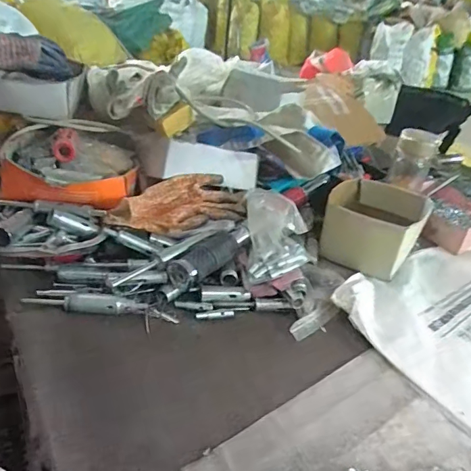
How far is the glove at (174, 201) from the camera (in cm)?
63.7
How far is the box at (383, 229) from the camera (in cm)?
73.4
